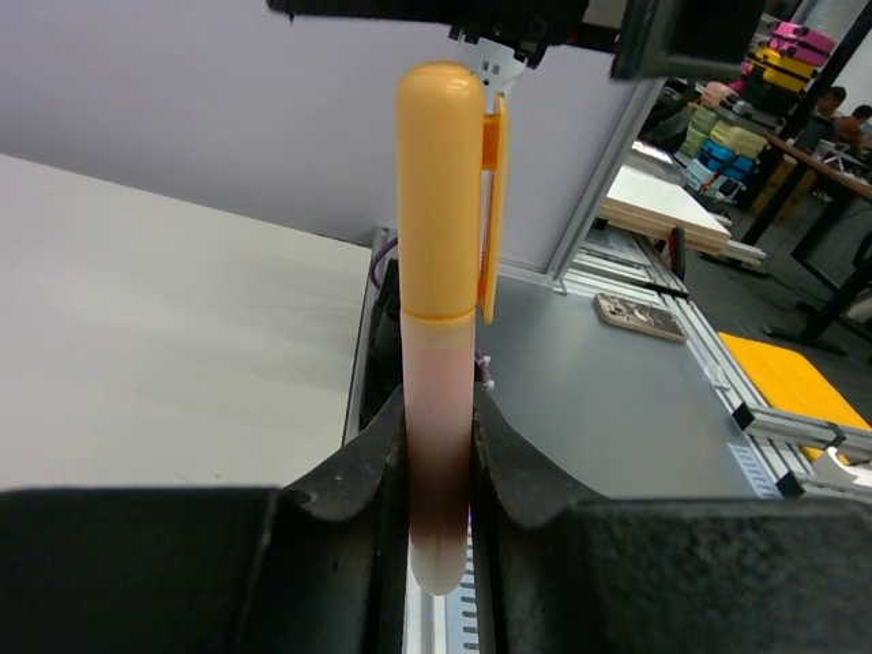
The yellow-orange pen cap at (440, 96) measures 0.013 metres across.
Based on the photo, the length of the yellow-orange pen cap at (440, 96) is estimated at 0.041 metres.
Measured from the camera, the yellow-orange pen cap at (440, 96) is 0.077 metres away.
